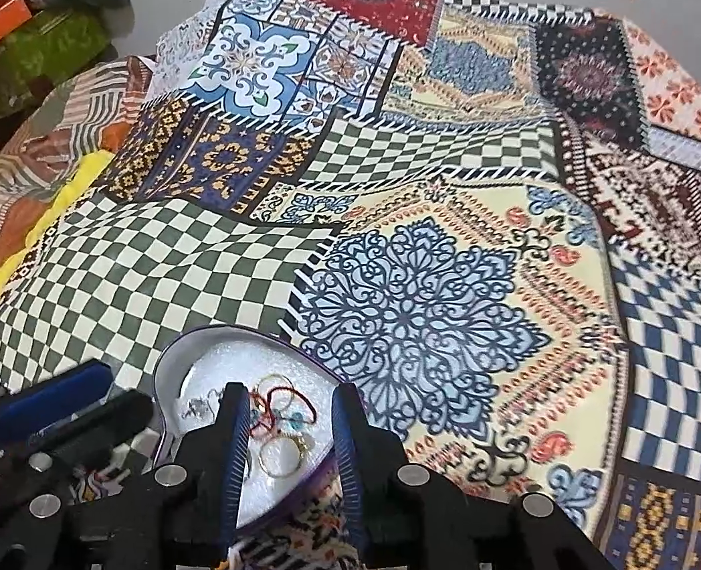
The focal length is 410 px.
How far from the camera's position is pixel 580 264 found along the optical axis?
19.8 centimetres

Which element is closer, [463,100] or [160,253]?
[160,253]

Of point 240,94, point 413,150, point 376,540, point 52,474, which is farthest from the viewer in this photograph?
point 240,94

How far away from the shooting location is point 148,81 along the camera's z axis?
0.709 m

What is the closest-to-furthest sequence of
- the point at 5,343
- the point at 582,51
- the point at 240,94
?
the point at 5,343
the point at 240,94
the point at 582,51

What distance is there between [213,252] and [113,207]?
139mm

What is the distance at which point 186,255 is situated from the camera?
0.261 meters

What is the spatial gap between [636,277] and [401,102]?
279 millimetres

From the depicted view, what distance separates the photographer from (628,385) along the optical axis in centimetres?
15.1

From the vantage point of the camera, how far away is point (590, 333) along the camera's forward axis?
0.169 metres

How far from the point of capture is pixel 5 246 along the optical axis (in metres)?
0.493

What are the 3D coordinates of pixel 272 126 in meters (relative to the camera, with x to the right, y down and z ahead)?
(-0.069, -0.149, 0.363)

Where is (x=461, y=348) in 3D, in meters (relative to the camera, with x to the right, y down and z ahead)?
(0.054, 0.030, 0.191)

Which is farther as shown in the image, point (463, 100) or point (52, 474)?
point (463, 100)

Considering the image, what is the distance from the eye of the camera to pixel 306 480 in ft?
0.491

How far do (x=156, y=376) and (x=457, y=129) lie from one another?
1.052 feet

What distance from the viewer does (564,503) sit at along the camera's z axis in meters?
0.131

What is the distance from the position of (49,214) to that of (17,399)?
1.153 feet

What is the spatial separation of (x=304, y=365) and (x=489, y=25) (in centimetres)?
55.5

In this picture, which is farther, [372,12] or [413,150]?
[372,12]

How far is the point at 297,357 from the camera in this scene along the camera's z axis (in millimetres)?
176

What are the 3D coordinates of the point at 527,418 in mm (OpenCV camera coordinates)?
(76, 54, 157)

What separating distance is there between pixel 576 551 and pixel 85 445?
0.133 metres
